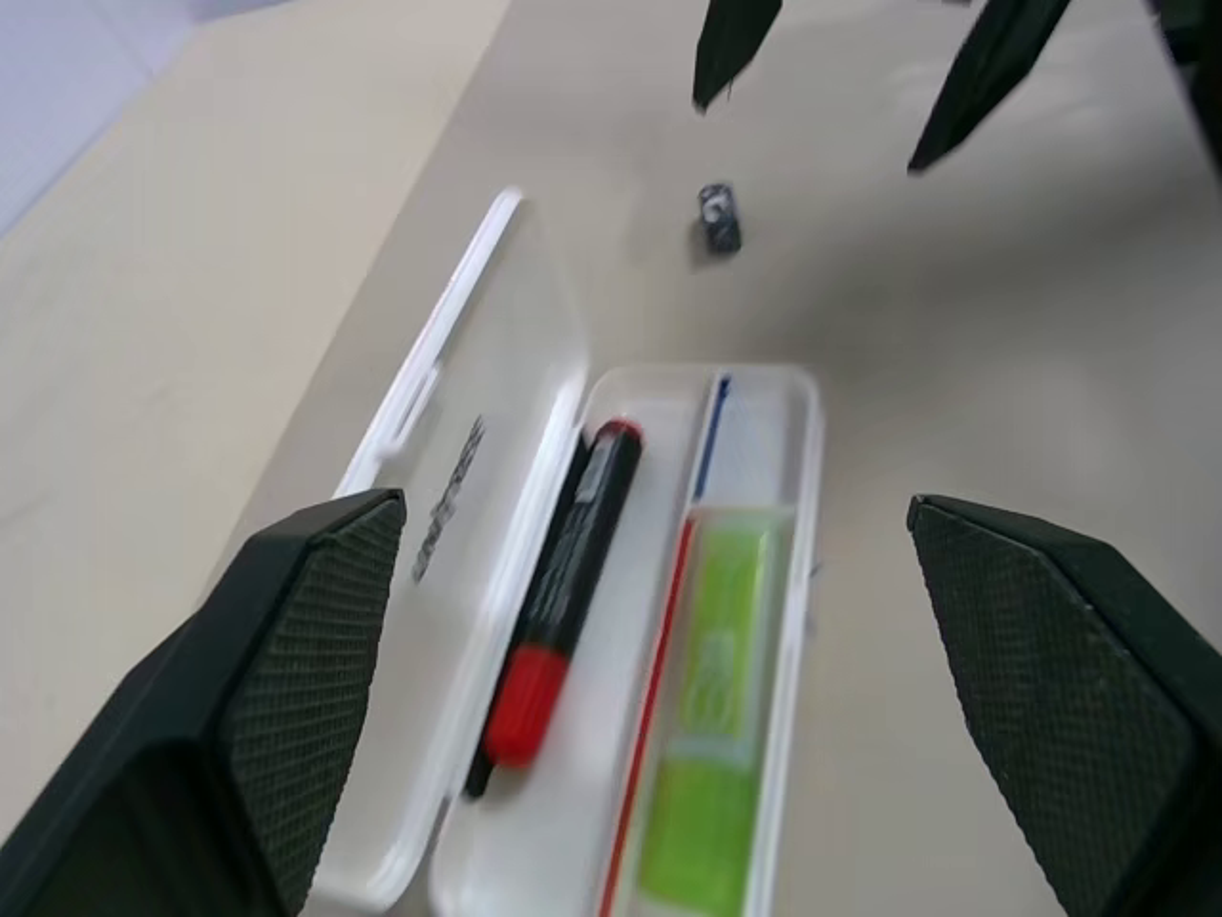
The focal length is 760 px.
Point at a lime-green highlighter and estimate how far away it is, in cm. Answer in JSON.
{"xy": [694, 864], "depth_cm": 18.0}
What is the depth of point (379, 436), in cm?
16.9
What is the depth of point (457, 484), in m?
0.209
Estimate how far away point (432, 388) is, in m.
0.186
